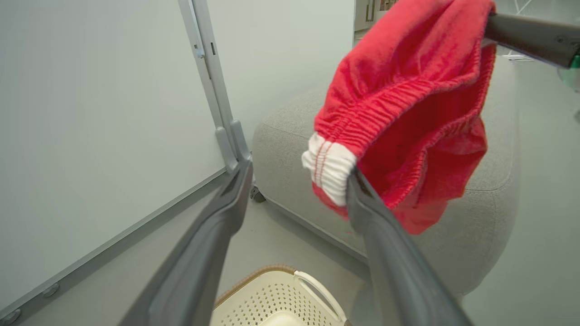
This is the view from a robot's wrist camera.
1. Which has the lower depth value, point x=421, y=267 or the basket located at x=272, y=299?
Point x=421, y=267.
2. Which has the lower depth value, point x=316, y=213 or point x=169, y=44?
Point x=316, y=213.
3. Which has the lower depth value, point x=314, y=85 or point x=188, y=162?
Point x=188, y=162.
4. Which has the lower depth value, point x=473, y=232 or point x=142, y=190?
Point x=473, y=232.
